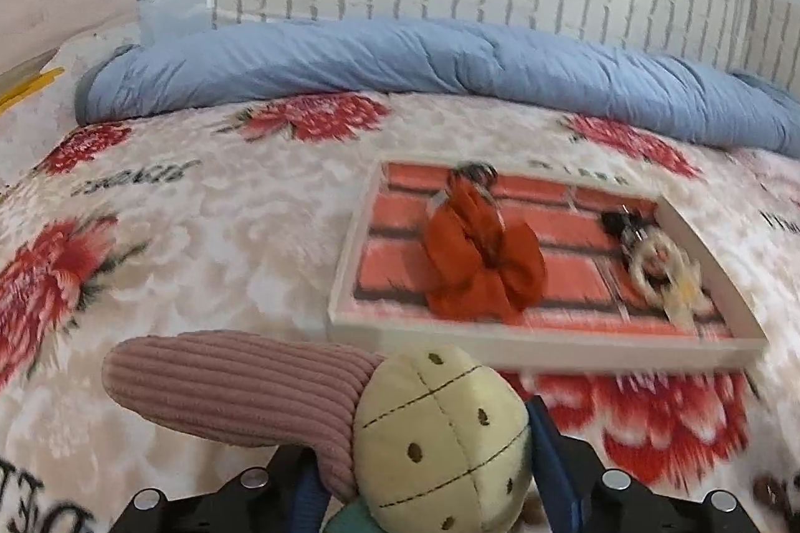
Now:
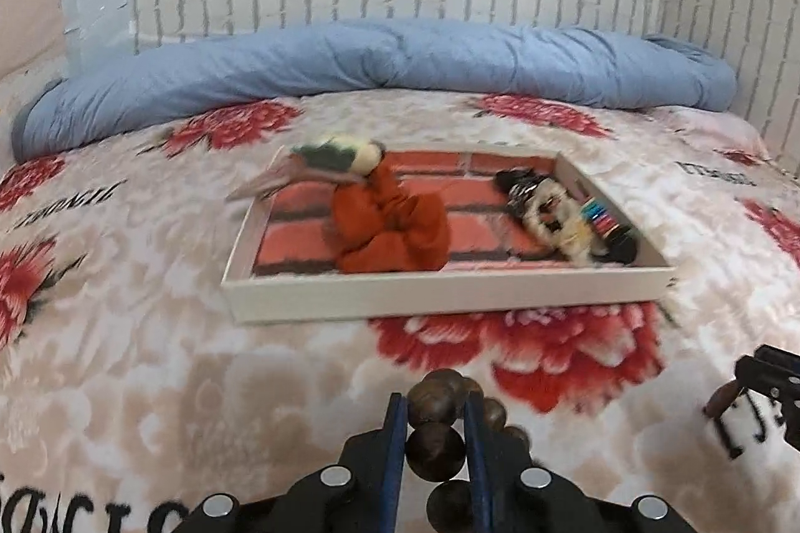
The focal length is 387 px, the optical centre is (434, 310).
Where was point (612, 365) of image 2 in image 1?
[708, 441]
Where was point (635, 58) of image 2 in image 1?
[723, 94]
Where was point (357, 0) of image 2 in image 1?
[447, 0]
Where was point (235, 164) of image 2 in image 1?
[323, 161]
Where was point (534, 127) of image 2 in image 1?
[630, 160]
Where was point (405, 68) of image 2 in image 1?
[499, 77]
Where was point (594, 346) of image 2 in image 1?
[693, 419]
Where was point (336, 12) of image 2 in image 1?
[425, 9]
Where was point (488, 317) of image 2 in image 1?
[600, 379]
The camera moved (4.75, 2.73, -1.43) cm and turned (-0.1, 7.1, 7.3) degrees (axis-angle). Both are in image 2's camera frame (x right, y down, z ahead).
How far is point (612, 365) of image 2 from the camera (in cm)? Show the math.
Match in image 1: (708, 441)
Lens distortion: too large to triangulate
Depth ≈ 23.8 cm
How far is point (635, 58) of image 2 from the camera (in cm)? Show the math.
Match in image 1: (723, 94)
Lens distortion: too large to triangulate
Depth ≈ 73.3 cm
